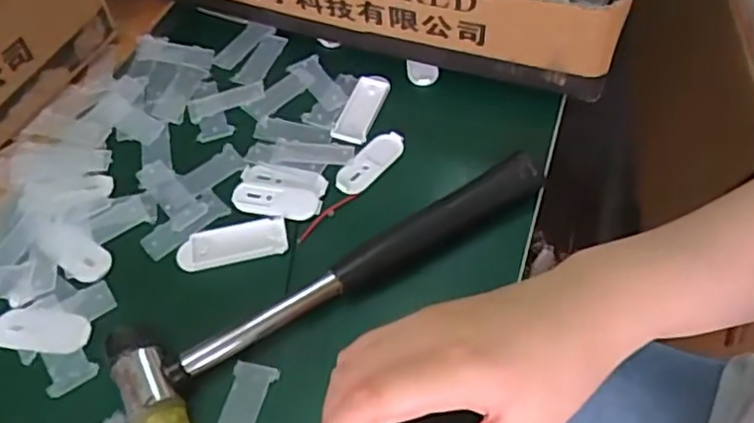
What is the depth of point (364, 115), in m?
0.40
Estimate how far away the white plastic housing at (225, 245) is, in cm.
35.3
